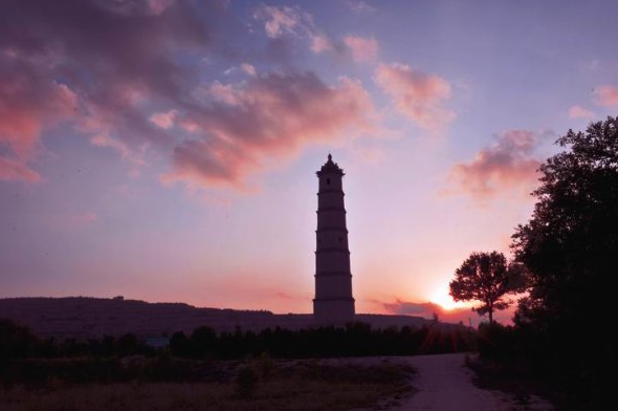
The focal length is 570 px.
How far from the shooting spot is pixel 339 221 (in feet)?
190

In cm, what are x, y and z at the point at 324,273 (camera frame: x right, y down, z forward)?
(148, 662, 5625)

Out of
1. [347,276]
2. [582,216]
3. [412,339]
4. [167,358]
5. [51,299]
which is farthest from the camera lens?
[51,299]

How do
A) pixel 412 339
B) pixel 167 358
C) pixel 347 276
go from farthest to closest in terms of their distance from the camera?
pixel 347 276, pixel 412 339, pixel 167 358

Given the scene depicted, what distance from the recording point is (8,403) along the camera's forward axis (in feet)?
69.5

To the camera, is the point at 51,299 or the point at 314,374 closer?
the point at 314,374

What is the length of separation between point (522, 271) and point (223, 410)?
34.7 feet

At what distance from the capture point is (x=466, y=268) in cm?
6016

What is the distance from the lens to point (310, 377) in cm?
3157

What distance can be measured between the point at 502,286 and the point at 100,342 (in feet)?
127

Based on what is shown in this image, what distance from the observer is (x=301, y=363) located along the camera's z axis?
35.3 metres

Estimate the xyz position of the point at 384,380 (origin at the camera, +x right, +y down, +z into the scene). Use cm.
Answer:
(399, 918, 3032)

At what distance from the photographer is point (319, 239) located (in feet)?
189

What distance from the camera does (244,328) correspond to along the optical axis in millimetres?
65909

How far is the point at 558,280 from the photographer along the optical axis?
1397 centimetres

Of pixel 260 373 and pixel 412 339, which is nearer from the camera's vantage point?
pixel 260 373

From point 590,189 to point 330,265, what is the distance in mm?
44892

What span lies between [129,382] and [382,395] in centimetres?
1518

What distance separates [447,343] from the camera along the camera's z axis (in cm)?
4916

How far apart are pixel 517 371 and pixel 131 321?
4746cm

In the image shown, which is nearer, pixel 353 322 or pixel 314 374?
pixel 314 374

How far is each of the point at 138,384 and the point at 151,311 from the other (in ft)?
139

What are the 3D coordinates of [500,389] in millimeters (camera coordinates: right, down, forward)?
(8311, 7999, 25131)
